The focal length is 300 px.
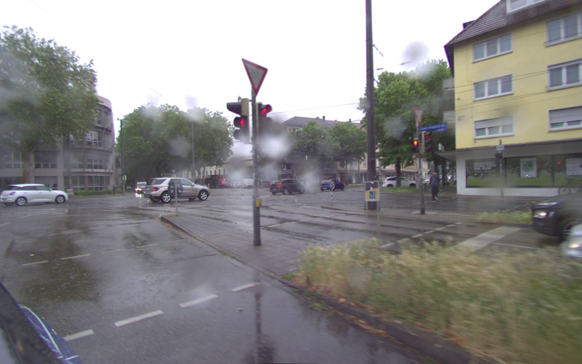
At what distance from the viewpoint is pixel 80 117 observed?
3630 centimetres

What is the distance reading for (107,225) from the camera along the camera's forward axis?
34.4ft

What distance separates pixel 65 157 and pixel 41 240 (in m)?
53.3

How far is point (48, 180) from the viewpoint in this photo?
163ft

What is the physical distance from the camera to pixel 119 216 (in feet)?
42.8

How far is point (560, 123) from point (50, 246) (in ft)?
85.5

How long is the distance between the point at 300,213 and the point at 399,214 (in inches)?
157

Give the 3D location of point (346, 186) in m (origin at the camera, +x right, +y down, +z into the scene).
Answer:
(14.64, 1.34, 73.34)

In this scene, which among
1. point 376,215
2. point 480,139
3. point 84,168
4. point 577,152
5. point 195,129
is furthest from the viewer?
point 195,129

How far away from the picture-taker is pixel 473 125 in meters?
22.4

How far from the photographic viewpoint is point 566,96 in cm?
1849

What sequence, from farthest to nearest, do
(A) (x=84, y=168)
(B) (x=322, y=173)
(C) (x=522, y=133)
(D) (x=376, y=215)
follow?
(B) (x=322, y=173)
(A) (x=84, y=168)
(C) (x=522, y=133)
(D) (x=376, y=215)

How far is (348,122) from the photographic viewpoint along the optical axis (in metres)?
74.3

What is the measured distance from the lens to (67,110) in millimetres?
35940

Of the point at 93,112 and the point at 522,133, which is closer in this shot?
the point at 522,133

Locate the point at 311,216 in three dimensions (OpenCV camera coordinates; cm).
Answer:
(99, 137, 1217)

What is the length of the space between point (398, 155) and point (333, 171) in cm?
4598

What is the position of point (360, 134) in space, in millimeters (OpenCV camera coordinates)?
(17161, -10518, 70172)

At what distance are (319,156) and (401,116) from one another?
37.6 m

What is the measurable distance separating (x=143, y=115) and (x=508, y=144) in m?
76.8

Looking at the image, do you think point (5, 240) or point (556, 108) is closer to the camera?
point (5, 240)

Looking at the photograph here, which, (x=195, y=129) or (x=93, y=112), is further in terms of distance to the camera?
(x=195, y=129)

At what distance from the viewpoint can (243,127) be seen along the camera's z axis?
658 cm
